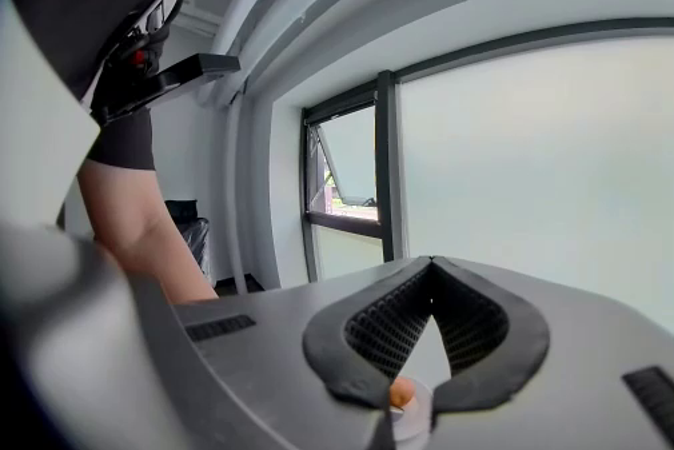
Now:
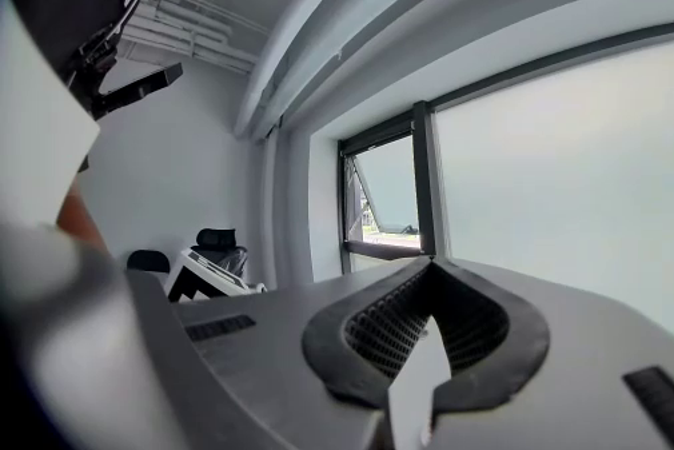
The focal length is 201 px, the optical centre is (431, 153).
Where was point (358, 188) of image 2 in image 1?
[321, 159]
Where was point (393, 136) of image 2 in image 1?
[356, 106]
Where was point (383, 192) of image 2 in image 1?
[346, 164]
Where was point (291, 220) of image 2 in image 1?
[254, 191]
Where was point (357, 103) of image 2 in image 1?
[319, 69]
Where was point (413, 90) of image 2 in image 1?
[378, 58]
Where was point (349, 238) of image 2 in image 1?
[310, 209]
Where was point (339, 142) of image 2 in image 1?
[303, 110]
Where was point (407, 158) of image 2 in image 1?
[370, 129]
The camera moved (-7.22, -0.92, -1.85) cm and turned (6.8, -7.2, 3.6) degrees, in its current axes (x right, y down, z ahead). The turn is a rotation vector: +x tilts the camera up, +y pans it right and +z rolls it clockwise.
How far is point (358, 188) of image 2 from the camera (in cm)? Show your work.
In image 1: (321, 159)
Lens distortion: too large to triangulate
Depth ≈ 166.9 cm
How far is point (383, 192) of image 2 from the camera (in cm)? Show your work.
In image 1: (346, 164)
Lens distortion: small
Corrected for the turn = (346, 164) rotated by (-6.8, 7.2, -3.6) degrees = (375, 192)
Shift in x = 375 - 383 = -8 px, too small to triangulate
Depth ≈ 157.5 cm
